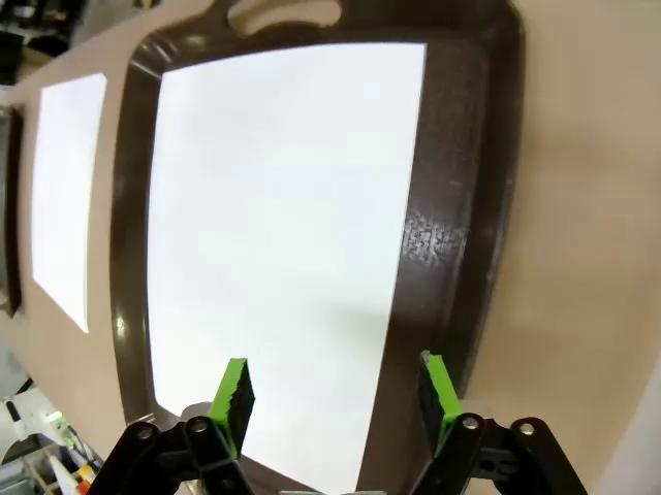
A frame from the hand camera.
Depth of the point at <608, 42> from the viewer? 128 millimeters
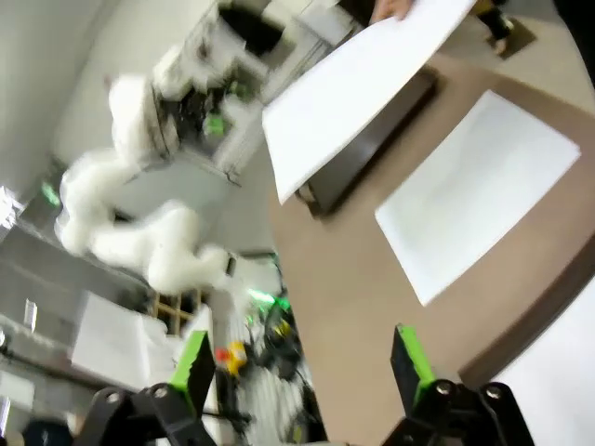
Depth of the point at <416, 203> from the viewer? 516 millimeters
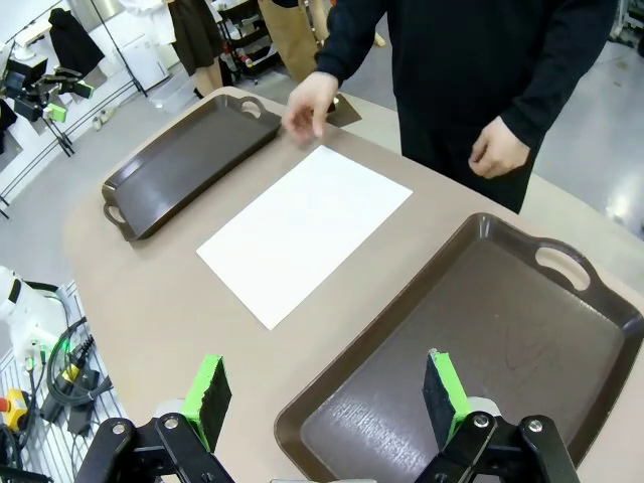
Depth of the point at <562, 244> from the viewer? 393 millimeters
